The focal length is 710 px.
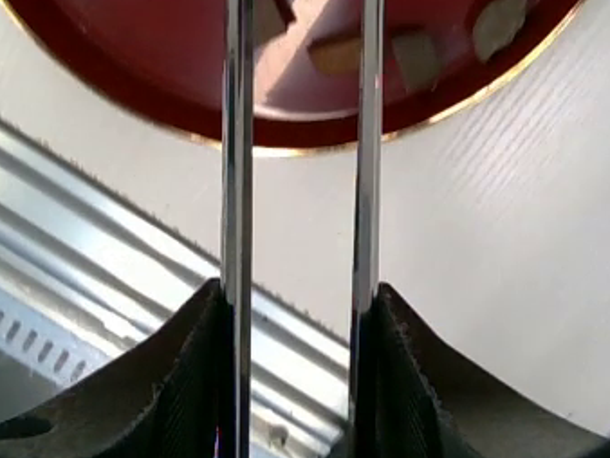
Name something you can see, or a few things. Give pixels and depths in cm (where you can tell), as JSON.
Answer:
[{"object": "tweezers", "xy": [237, 42]}, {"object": "metal rail", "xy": [2, 222], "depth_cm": 39.3}]

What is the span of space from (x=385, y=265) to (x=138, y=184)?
13.8 cm

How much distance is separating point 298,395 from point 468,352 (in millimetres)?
101

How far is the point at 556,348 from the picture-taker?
1.257ft

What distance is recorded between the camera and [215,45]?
335 millimetres

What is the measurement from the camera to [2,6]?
316 millimetres

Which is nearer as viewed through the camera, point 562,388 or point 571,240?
point 571,240

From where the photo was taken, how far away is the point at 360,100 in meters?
0.319

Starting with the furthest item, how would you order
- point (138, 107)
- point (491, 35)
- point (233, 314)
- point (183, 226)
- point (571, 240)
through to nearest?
point (183, 226) > point (571, 240) > point (138, 107) > point (491, 35) > point (233, 314)

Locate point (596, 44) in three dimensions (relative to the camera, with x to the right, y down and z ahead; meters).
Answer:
(0.133, -0.084, 0.316)

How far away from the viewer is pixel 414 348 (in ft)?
0.331

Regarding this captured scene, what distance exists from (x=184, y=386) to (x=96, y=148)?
299 millimetres

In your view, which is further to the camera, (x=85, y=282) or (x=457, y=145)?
(x=85, y=282)

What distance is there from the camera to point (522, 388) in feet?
1.301

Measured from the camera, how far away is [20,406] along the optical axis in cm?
44.3

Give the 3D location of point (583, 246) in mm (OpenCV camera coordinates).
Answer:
(142, 9, 357)

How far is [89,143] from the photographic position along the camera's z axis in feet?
1.206

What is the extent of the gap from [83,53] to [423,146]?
0.554 feet
